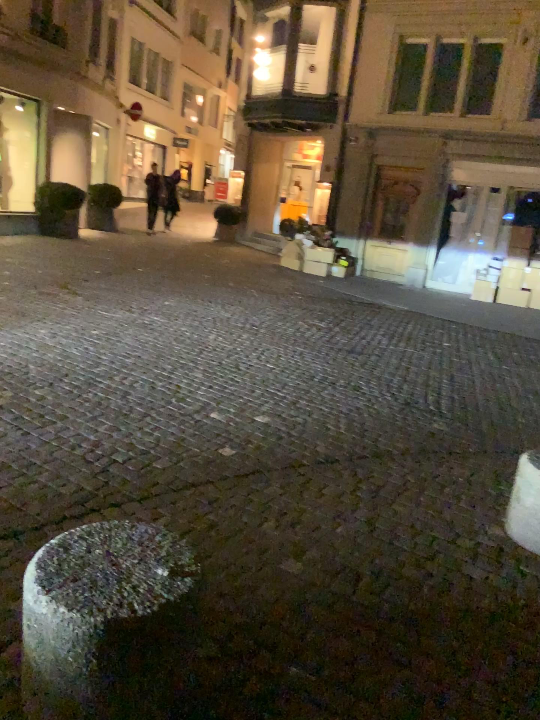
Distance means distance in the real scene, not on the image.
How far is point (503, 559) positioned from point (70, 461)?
2.15 metres

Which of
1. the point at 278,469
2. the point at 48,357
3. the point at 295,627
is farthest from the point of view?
the point at 48,357

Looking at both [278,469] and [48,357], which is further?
[48,357]

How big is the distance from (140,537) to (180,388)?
8.65ft

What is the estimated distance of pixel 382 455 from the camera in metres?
3.71

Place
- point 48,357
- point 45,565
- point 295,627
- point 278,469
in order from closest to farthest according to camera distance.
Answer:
point 45,565, point 295,627, point 278,469, point 48,357

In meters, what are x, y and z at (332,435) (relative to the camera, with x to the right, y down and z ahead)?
(0.42, 0.55, 3.93)

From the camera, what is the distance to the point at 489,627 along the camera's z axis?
7.21 feet

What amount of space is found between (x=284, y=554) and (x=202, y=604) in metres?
0.85

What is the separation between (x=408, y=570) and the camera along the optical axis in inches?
98.3

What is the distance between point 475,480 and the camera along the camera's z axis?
3.50 meters

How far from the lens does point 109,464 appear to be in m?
3.11

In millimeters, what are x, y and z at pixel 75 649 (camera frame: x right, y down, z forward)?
(-477, 736, 1474)

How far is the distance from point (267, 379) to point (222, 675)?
3193 millimetres

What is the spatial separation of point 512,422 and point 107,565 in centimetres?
389

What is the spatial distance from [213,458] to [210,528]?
754 millimetres

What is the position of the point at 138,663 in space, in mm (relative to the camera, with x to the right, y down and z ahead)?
(-332, 789, 1509)

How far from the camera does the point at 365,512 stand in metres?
2.96

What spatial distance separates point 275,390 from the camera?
4660mm

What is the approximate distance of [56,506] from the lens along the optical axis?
8.75 ft

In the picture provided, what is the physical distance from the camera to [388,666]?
1.93 metres
